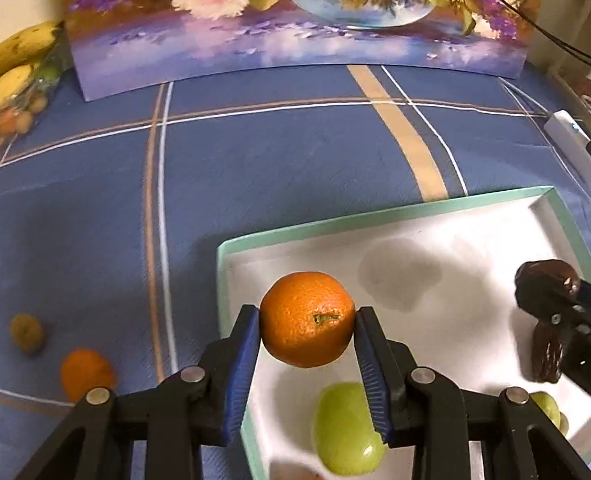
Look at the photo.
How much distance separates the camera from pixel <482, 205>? About 221 millimetres.
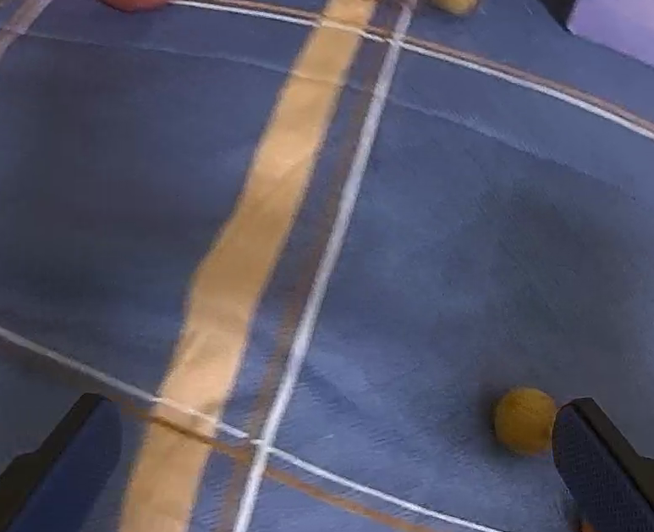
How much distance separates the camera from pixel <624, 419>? About 194 millimetres.
